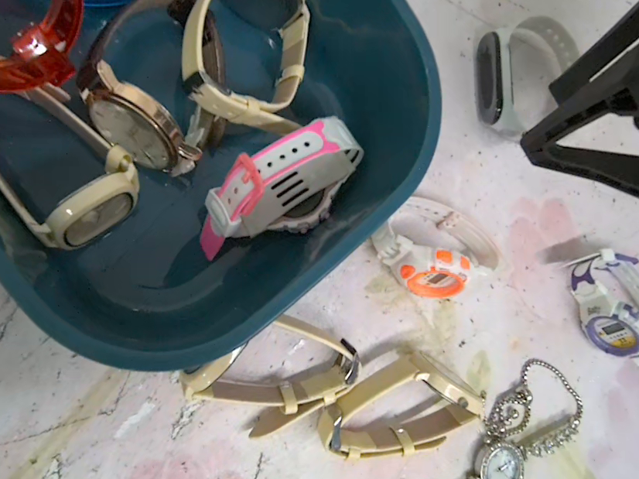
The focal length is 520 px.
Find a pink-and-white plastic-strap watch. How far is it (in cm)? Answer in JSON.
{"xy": [279, 187], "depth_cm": 20.3}
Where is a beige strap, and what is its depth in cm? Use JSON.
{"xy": [424, 432], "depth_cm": 23.7}
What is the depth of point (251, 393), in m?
0.216
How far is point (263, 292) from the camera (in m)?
0.184
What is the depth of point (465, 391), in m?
0.224
